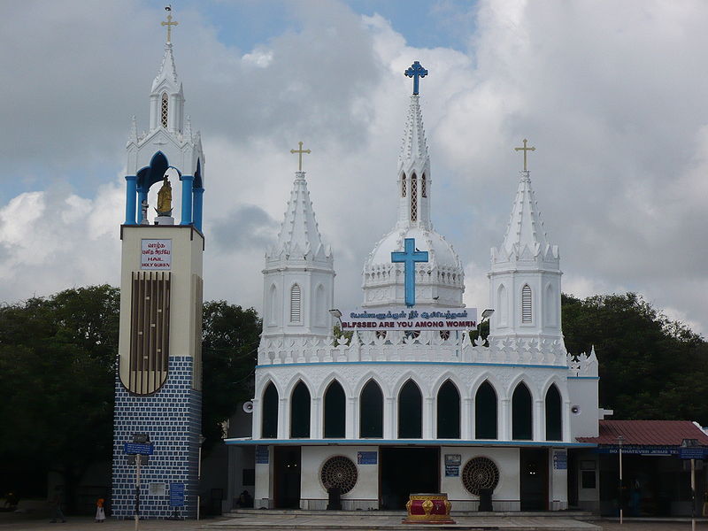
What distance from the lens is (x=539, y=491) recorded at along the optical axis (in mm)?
60219

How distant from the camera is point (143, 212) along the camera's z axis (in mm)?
62031

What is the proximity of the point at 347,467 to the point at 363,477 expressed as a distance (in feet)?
3.14

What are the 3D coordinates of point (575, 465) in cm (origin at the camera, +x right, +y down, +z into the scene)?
(1115, 1004, 6222)

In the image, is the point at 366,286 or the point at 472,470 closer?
the point at 472,470

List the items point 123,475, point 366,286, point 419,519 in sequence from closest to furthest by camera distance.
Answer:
point 419,519 → point 123,475 → point 366,286

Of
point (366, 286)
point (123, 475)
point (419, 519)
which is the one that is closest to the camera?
point (419, 519)

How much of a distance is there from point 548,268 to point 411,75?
1515 cm

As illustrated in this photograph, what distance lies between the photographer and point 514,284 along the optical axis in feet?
208

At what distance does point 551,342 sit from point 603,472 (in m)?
7.17

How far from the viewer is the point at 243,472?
2601 inches

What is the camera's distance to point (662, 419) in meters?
75.3

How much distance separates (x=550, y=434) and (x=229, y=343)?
19.9m

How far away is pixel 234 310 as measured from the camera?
70.6 meters

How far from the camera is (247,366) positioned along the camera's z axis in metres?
67.8

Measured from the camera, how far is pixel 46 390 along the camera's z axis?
189 ft

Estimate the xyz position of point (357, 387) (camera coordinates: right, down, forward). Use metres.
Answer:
(0.15, 5.73, 58.22)

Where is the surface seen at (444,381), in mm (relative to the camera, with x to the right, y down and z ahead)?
(4255, 5459, 58031)

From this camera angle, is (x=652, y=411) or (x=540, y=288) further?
(x=652, y=411)

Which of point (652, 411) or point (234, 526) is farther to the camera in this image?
point (652, 411)

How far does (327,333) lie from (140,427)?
1114 centimetres

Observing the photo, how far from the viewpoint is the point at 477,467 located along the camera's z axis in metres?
58.1

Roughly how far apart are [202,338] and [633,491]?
24.0m
